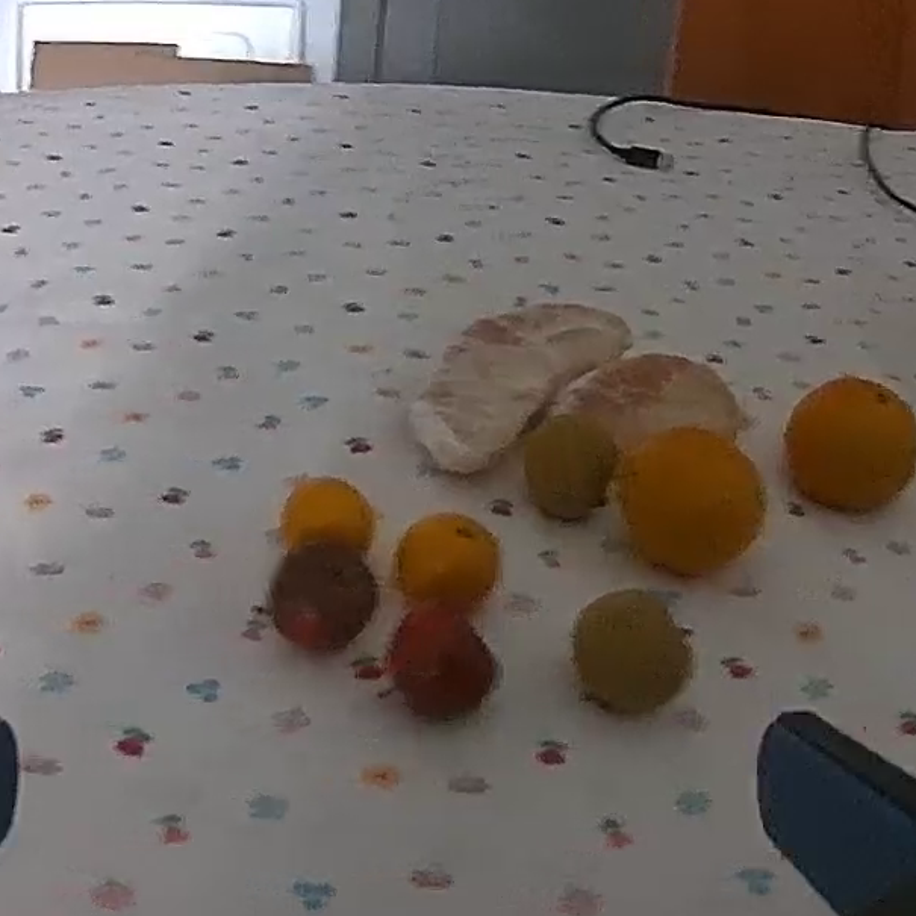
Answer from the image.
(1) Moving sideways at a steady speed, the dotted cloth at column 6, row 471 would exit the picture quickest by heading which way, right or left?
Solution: left
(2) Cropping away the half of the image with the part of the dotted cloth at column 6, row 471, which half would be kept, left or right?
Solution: right
